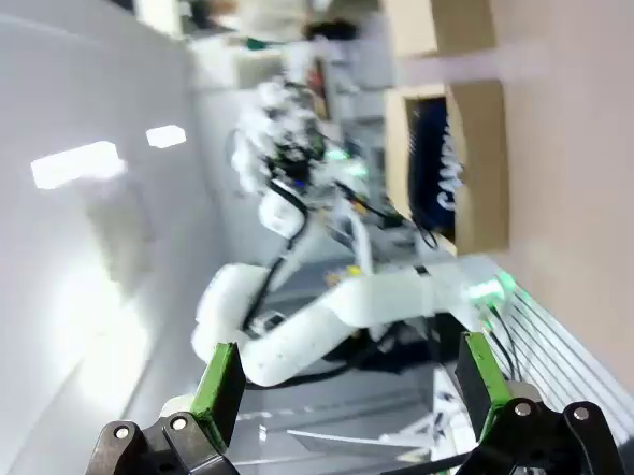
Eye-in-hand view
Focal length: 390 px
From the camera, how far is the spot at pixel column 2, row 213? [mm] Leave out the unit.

1497

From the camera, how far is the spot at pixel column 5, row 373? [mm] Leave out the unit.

1294

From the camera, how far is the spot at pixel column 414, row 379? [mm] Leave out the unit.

4056

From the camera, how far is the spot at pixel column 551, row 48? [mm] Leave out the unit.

332

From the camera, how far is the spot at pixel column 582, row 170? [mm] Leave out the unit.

335

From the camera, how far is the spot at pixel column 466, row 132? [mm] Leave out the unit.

470

